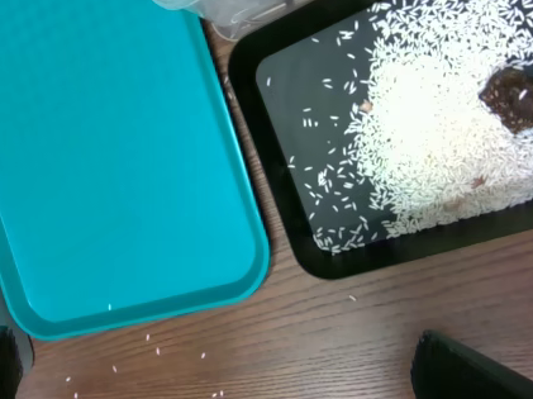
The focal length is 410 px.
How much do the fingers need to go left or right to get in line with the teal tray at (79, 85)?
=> left: 13.2 cm
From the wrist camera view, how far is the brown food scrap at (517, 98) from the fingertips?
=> 26.2 cm
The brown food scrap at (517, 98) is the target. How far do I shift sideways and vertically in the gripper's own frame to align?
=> right: 18.6 cm, up: 2.4 cm
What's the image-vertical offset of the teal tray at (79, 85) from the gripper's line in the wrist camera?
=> up: 0.8 cm
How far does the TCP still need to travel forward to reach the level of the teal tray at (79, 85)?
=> 33.0 cm
